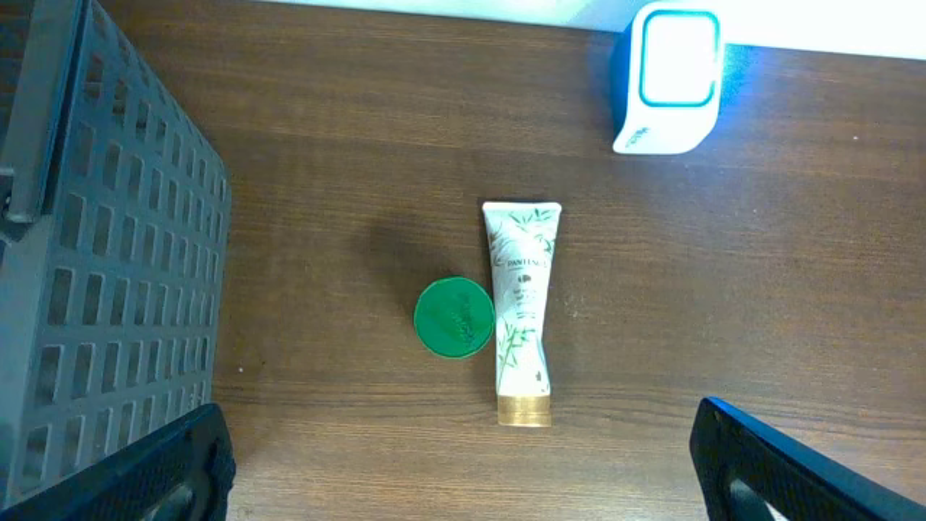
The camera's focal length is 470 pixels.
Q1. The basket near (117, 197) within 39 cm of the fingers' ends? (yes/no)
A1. yes

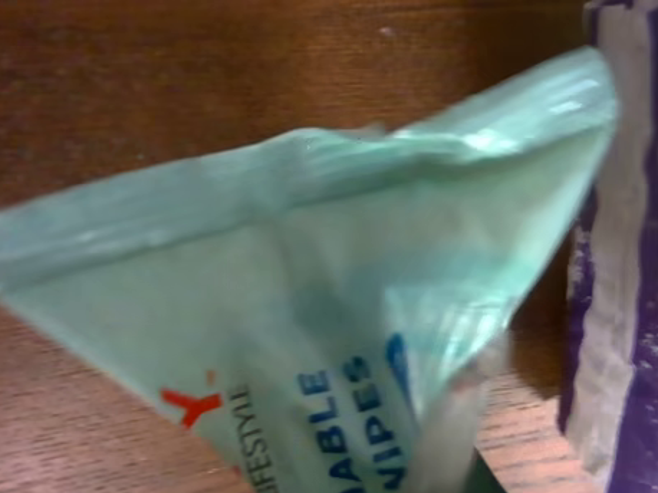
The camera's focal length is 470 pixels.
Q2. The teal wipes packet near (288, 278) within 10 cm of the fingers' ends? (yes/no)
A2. yes

